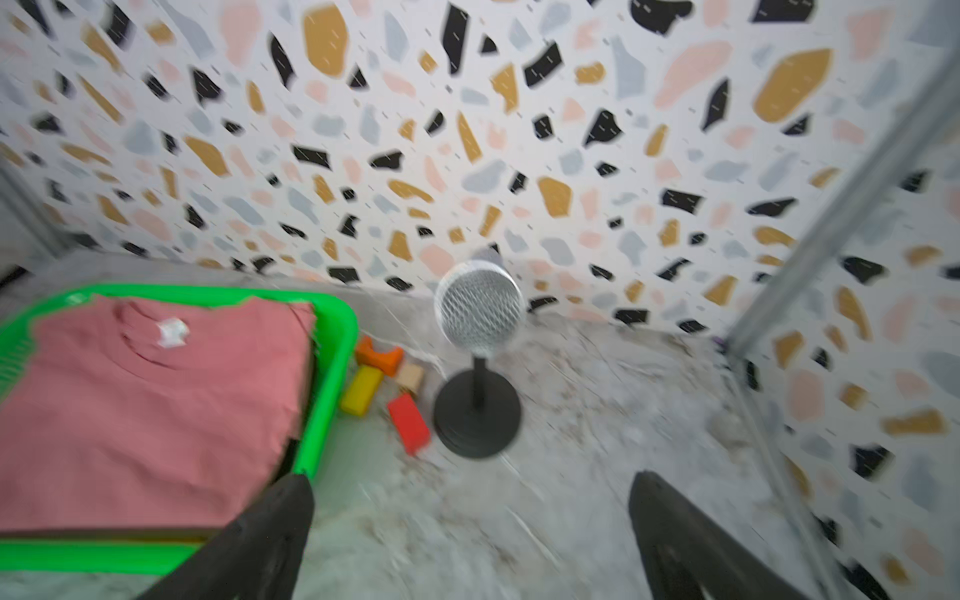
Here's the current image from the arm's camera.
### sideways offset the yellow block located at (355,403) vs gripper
From here, 0.147 metres left.

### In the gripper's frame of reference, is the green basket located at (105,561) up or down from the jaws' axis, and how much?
That's 0.166 metres down, gripper frame.

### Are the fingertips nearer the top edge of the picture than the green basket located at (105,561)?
Yes.

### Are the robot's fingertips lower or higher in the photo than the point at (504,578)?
The robot's fingertips are higher in the photo.

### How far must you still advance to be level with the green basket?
0.066 metres more.

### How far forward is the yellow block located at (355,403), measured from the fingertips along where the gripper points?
Around 0.251 metres to go.

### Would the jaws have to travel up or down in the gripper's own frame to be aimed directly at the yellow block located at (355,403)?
You'd move down.

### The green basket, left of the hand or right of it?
Left, I think.

